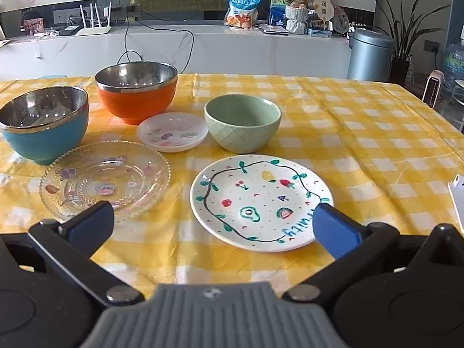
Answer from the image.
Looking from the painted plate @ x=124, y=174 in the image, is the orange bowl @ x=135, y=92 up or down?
up
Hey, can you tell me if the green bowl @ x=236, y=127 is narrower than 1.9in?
no
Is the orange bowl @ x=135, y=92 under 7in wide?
yes
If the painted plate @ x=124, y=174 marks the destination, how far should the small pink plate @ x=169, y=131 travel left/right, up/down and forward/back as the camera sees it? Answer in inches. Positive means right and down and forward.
(-1.7, +2.0, -3.6)
